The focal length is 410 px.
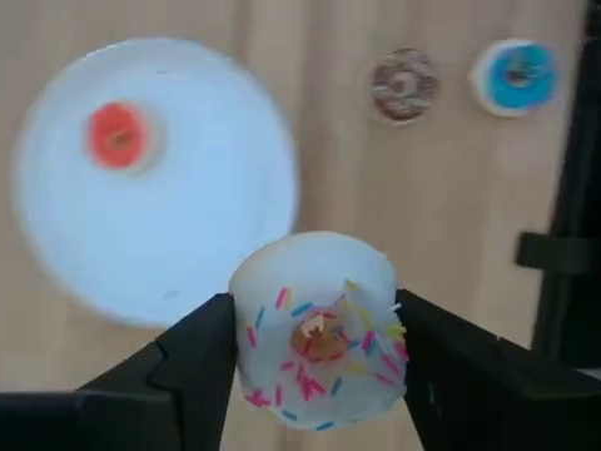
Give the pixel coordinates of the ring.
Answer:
[247, 338]

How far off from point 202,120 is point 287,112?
61mm

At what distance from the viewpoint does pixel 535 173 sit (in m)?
0.305

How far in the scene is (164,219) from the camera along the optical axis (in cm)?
29.1

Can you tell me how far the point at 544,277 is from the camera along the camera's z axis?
315 mm

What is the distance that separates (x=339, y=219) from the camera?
0.304 m

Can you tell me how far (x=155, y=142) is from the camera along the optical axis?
28.1 centimetres

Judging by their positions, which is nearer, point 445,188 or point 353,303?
point 353,303

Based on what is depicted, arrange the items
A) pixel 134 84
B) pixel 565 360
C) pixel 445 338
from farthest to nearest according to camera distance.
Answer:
1. pixel 565 360
2. pixel 134 84
3. pixel 445 338

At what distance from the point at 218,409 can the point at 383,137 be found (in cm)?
24.7

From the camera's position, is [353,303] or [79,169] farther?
[79,169]

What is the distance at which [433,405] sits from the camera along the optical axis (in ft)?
0.270

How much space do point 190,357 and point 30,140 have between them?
10.99 inches

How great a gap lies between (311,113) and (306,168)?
39mm

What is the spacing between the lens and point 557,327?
319mm

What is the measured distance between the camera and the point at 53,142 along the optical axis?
10.93 inches

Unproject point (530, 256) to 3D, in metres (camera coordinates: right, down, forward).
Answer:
(0.168, 0.023, 0.309)

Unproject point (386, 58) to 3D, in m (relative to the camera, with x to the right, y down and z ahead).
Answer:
(0.058, -0.115, 0.283)
